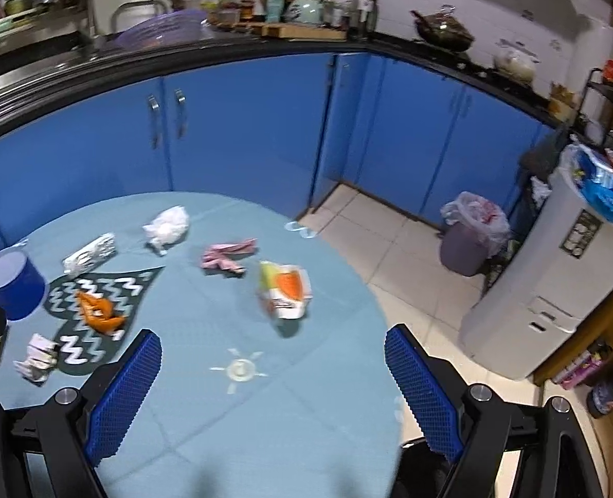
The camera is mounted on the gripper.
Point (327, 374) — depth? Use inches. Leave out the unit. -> 11.1
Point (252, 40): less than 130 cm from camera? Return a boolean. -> true
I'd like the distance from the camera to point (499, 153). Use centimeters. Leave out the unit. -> 115.2
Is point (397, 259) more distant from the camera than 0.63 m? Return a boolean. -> true
